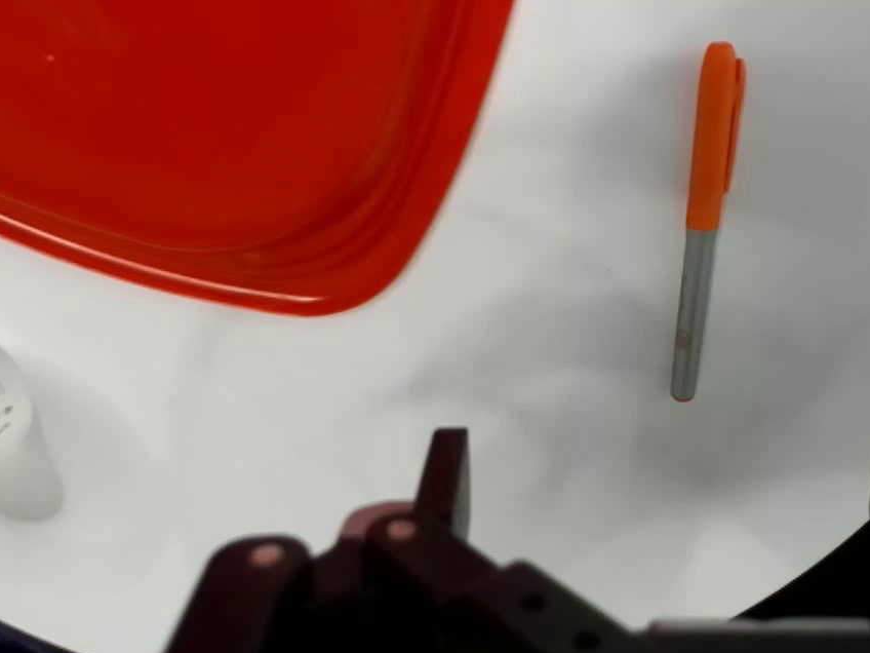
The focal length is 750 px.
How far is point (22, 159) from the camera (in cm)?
27.9
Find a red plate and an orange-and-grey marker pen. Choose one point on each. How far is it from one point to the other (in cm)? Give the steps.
Red plate: at (205, 145), depth ≈ 27.3 cm
Orange-and-grey marker pen: at (724, 68), depth ≈ 25.6 cm
Difference across the image ≈ 18.5 cm
Depth difference = 27.3 - 25.6 = 1.7 cm
Straight-line distance = √(difference across the image² + depth difference²) = √(18.5² + 1.7²) = 18.6 cm
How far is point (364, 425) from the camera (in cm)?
34.1
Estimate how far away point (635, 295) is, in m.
0.308
